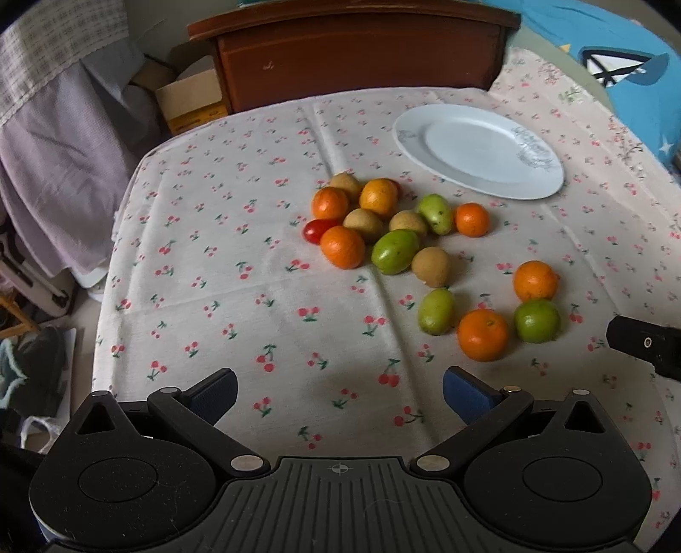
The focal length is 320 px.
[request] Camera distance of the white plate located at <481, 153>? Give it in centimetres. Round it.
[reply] It's 31 centimetres away.
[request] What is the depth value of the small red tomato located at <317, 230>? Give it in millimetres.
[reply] It's about 234 millimetres away.
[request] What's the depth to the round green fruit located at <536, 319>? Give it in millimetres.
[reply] The camera is 169 millimetres from the round green fruit located at <536, 319>.
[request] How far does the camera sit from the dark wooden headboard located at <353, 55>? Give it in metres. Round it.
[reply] That's 0.36 metres.
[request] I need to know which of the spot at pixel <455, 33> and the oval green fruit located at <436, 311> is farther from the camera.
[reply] The spot at pixel <455, 33> is deeper.
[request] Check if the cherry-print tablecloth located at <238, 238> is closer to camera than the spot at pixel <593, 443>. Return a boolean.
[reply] False
